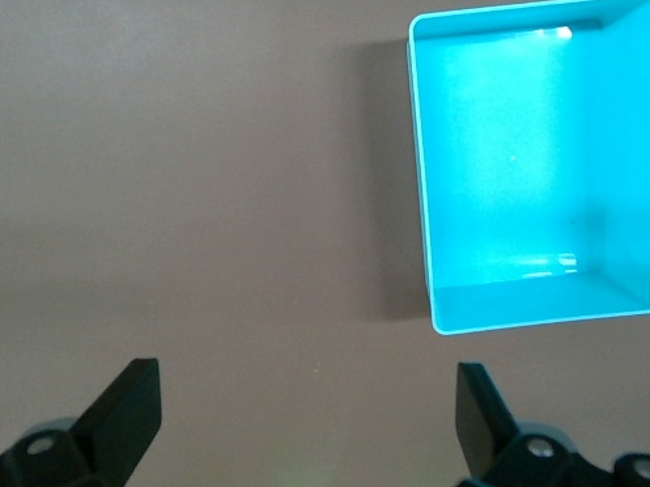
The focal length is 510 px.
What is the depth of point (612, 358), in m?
0.65
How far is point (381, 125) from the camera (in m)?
0.59
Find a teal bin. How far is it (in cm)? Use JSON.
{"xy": [540, 98], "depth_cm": 58.7}
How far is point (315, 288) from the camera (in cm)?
62.7
